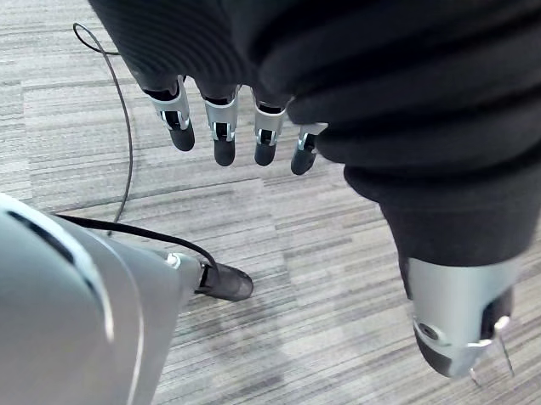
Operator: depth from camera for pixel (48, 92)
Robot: 59.2 centimeters
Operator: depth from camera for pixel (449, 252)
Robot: 8.1 centimeters
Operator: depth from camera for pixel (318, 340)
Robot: 53.5 centimeters
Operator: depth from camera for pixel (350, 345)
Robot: 54.1 centimeters
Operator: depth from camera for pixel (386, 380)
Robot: 53.1 centimeters
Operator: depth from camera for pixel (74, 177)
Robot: 56.3 centimeters
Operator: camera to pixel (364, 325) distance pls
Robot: 55.9 centimeters
